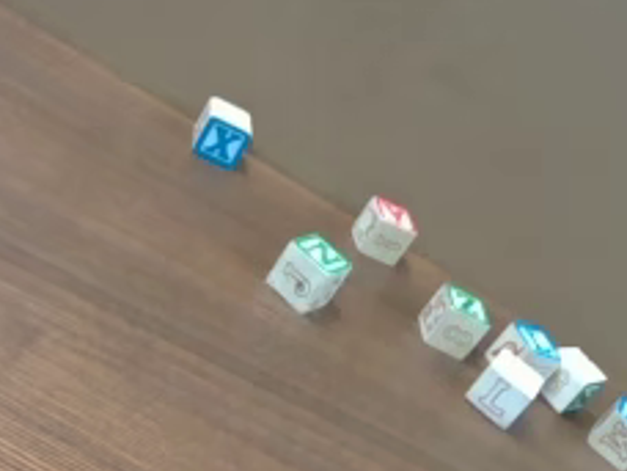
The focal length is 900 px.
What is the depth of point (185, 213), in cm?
50.3
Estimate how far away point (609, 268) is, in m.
0.636
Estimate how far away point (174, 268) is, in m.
0.454
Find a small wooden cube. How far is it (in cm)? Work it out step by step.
Location: (314, 268)
Opposite edges: (283, 298), (332, 249)
Apparent span = √((332 − 283)² + (298 − 249)²) = 69 px
Actual span ≈ 3.8 cm
Distance = focal length × actual span ÷ apparent span = 900 × 3.8 ÷ 69 = 49.6 cm
